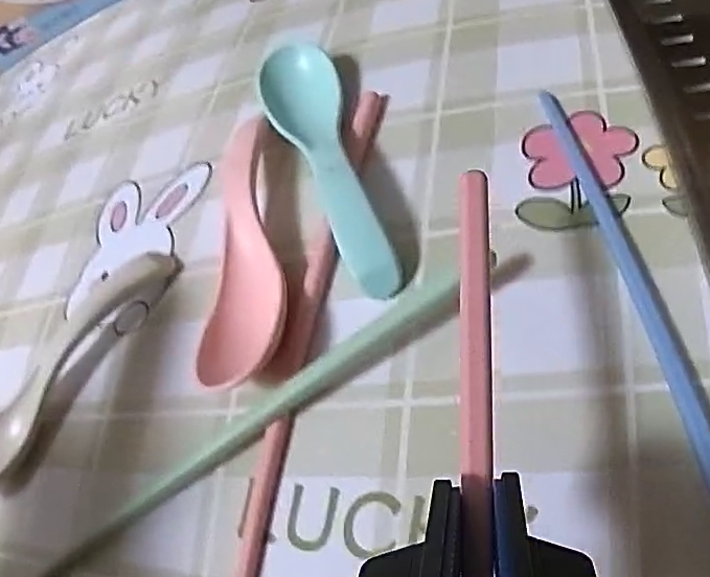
So how far is the spot at pixel <696, 223> from the spot at pixel <109, 436>? Report lengths in centimeters. 21.9
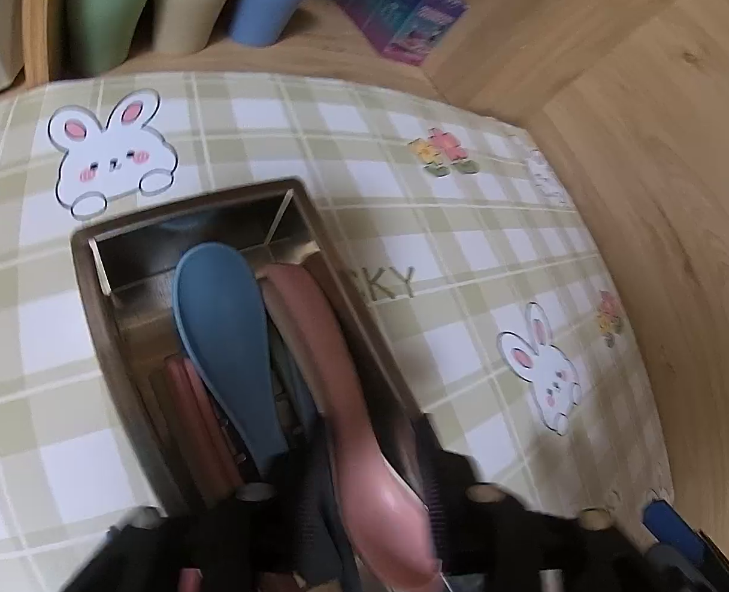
So how far is the spot at pixel <447, 324> from the spot at pixel <283, 46>? Report lengths in centimeters. 31.2
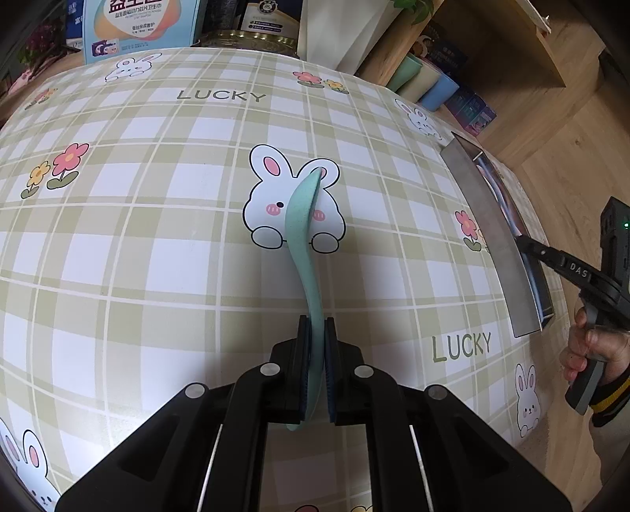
So how far is the spot at pixel <236, 281> from the spot at pixel <406, 201>? Report lengths in centimeters. 16.7
